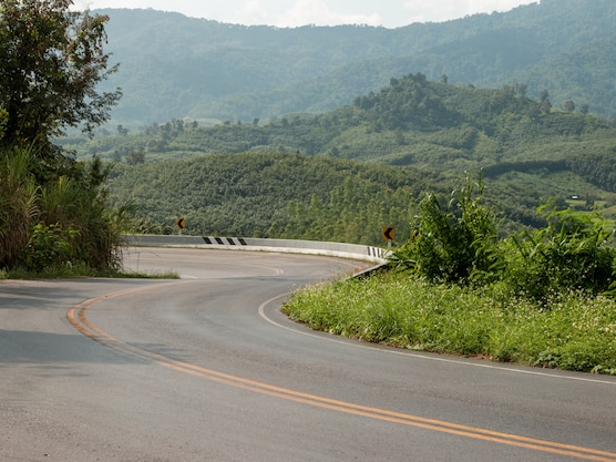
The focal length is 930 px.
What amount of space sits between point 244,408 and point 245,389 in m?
1.07

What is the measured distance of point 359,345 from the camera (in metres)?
14.5

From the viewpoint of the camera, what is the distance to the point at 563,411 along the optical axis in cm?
913

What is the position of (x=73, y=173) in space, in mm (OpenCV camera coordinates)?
(-8561, -2105, 33876)

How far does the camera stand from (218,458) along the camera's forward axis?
7146 mm

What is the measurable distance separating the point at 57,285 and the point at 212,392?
49.5 ft

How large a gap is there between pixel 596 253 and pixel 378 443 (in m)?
9.61

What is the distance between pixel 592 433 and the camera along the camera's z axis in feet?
26.8

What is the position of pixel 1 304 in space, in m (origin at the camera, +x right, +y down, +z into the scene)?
(-6.22, 1.48, 18.82)

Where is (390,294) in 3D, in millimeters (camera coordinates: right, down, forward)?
(1499, 1147, 16865)

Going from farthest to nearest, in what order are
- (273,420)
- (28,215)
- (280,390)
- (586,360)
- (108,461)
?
(28,215), (586,360), (280,390), (273,420), (108,461)

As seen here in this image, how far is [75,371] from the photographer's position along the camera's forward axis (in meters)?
11.2

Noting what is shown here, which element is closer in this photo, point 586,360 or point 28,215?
point 586,360

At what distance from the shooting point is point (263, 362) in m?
12.2

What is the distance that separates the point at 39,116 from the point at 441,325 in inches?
945

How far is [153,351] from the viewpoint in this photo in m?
13.0

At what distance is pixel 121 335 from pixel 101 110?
76.9ft

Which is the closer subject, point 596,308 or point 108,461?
point 108,461

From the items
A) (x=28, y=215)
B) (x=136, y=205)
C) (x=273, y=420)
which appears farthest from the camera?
(x=136, y=205)

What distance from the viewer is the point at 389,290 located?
57.3 feet

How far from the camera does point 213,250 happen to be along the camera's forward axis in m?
52.5

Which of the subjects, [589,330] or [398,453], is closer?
[398,453]

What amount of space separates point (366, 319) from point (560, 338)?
373 cm
